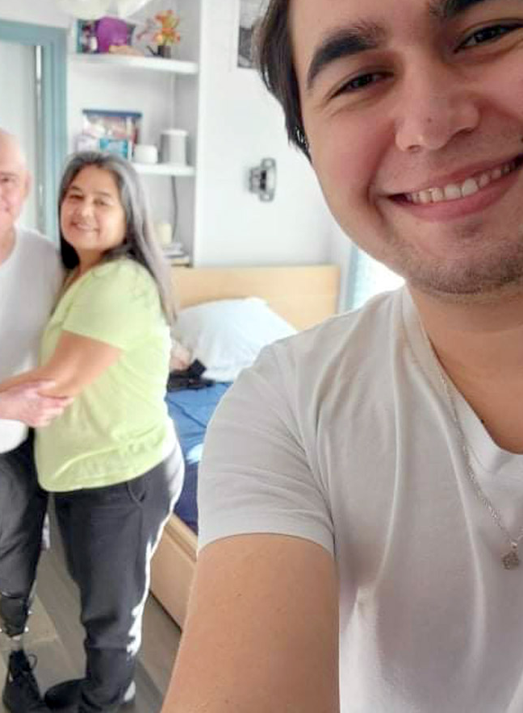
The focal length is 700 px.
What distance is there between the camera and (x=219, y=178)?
383 centimetres

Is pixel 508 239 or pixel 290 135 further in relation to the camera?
pixel 290 135

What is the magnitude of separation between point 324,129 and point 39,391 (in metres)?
0.96

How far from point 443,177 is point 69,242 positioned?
1172mm

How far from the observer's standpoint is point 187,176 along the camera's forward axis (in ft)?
12.4

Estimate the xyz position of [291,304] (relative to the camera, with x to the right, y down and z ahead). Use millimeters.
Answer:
(174, -303, 4079)

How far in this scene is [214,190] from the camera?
3.84 metres

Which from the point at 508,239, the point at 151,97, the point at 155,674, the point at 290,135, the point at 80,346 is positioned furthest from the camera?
the point at 151,97

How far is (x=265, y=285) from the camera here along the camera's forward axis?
3983mm

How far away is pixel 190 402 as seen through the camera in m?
3.05

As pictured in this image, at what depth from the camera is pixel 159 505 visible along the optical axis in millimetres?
1736

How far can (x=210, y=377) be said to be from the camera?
3.34 meters

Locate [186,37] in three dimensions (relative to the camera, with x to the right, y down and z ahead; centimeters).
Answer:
(-39, -165, 363)

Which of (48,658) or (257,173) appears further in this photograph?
(257,173)

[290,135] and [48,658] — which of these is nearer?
[290,135]

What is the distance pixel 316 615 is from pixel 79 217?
1.19 metres

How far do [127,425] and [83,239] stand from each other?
449 mm

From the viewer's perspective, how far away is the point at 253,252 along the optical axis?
406 cm

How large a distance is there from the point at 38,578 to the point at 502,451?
2.22m

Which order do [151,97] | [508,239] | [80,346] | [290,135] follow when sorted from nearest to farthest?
[508,239] → [290,135] → [80,346] → [151,97]

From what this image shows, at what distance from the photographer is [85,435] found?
5.26 feet

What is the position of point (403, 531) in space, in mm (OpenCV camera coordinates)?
(150, 186, 740)

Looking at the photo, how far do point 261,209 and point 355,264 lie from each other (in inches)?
24.8
